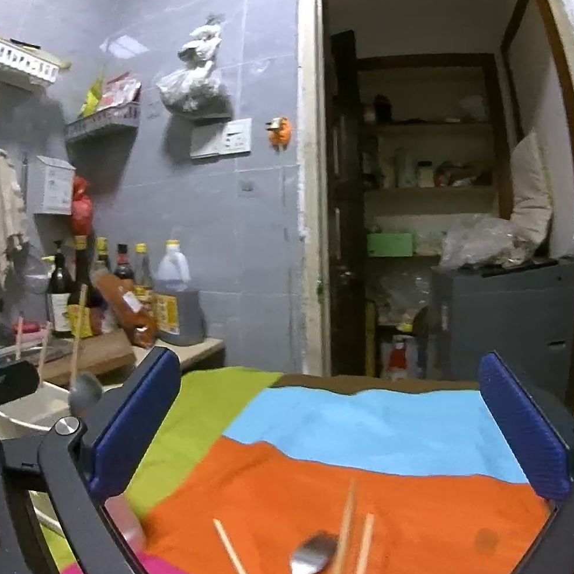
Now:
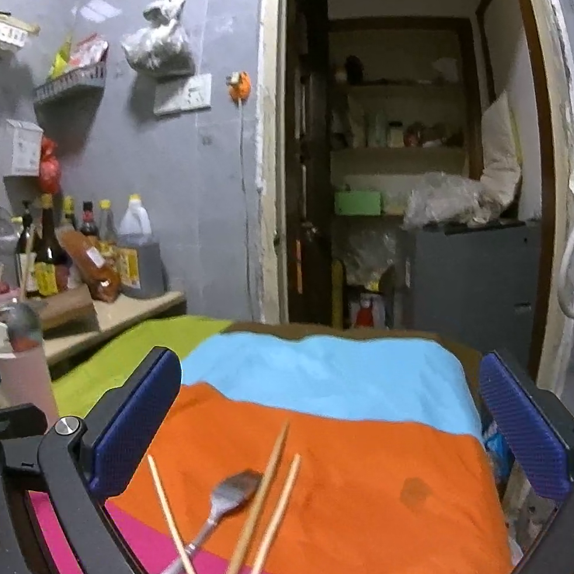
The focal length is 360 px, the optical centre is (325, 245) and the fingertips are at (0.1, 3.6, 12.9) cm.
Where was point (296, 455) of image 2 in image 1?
[368, 514]
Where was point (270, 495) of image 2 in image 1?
[348, 556]
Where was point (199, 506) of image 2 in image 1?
[279, 571]
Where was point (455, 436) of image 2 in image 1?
[517, 485]
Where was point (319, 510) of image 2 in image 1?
[398, 567]
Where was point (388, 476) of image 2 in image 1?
[459, 529]
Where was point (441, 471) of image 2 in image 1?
[508, 520]
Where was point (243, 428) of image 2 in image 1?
[311, 488]
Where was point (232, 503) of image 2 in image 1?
[313, 567]
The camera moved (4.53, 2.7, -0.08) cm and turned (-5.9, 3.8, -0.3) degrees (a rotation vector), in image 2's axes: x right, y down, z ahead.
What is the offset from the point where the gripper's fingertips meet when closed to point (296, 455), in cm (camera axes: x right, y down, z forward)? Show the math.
Match in image 1: (368, 514)
Lens distortion: too large to triangulate
Depth by eye ~ 28.0 cm
Right of the camera ~ -2.6 cm
Down from the camera ~ 18.6 cm
From the fingertips = (right, down, depth) - fingertips = (-2.6, 18.6, 28.0) - (0.1, 3.6, 12.9) = (-2.7, 15.0, 15.1) cm
Between the fingers? no
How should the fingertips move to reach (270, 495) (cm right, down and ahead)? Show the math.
Match in image 1: (348, 556)
Lens distortion: too large to triangulate
Depth by eye ~ 22.8 cm
Right of the camera ~ -4.3 cm
Down from the camera ~ 19.4 cm
From the fingertips = (right, down, depth) - fingertips = (-4.3, 19.4, 22.8) - (0.1, 3.6, 12.9) = (-4.4, 15.8, 9.9) cm
Between the fingers? no
